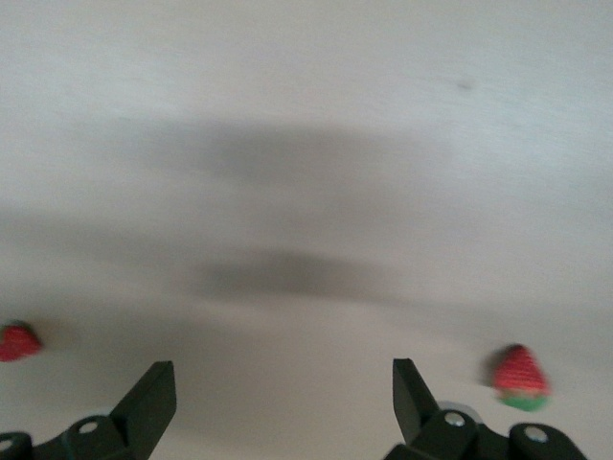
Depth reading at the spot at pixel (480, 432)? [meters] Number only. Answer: 0.100
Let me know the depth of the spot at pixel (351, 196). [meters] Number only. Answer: 0.246
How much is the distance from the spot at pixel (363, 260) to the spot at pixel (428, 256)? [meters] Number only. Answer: 0.043
